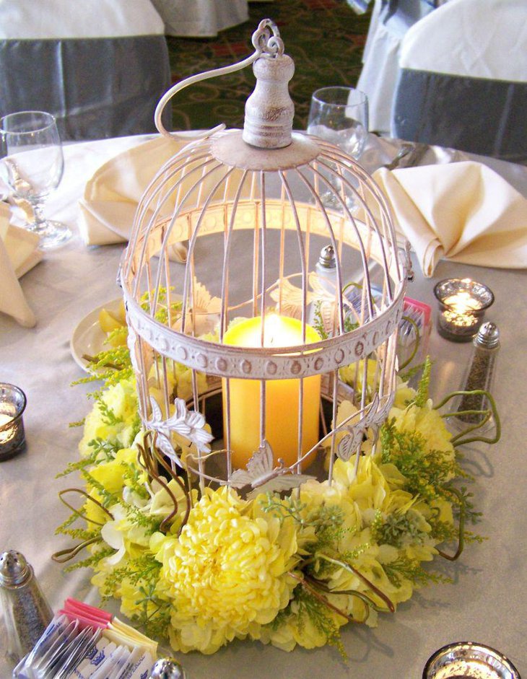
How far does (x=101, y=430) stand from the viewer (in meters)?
0.77

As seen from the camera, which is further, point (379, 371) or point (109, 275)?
point (109, 275)

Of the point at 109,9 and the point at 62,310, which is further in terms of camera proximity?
the point at 109,9

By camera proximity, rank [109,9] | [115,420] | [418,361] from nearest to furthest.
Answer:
[115,420] → [418,361] → [109,9]

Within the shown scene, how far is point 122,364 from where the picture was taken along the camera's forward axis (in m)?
0.84

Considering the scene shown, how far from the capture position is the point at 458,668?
58cm

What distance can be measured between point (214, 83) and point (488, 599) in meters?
3.00

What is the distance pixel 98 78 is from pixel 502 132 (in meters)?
1.23

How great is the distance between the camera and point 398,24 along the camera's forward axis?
260 centimetres

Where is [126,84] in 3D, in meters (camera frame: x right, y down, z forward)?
(-0.43, -0.81, 2.20)

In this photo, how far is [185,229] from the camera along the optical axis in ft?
2.56

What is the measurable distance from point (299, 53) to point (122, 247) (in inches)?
111

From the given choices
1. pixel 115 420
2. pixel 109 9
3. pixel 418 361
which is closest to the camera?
pixel 115 420

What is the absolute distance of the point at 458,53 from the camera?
6.49ft

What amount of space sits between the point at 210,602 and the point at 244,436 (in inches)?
7.1

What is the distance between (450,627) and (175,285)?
2.03 feet

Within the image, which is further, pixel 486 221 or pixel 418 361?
pixel 486 221

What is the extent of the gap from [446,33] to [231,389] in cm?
165

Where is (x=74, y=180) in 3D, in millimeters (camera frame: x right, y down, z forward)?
(-353, -298, 1301)

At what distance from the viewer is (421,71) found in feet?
6.57

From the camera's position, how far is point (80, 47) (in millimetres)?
2082

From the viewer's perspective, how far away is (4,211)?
1.06 meters

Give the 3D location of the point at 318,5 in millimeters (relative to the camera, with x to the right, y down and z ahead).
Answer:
(340, -2057, 4281)
